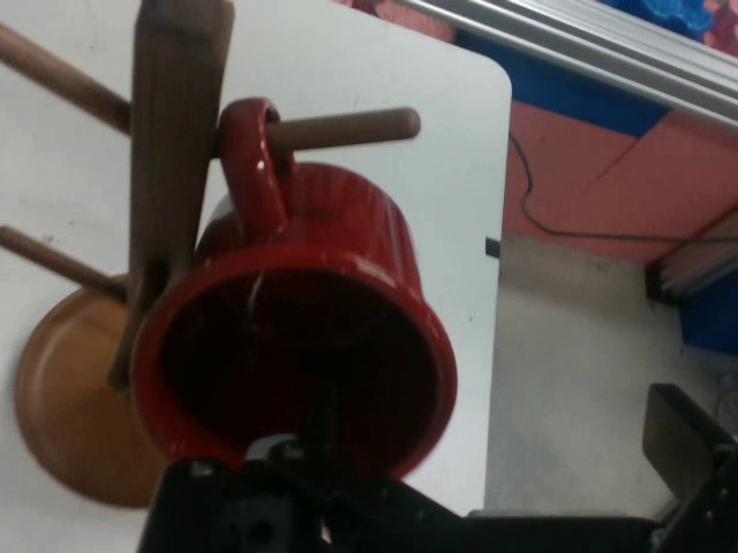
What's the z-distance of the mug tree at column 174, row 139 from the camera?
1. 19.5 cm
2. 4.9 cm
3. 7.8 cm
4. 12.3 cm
1. 19.5 cm
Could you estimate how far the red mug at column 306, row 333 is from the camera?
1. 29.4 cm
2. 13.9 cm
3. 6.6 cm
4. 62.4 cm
1. 29.4 cm
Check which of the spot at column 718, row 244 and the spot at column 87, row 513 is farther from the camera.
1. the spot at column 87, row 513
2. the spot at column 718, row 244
2. the spot at column 718, row 244
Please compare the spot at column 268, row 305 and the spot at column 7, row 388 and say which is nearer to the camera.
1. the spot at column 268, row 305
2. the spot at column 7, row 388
1. the spot at column 268, row 305
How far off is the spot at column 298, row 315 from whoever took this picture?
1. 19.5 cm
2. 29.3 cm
2. 29.3 cm
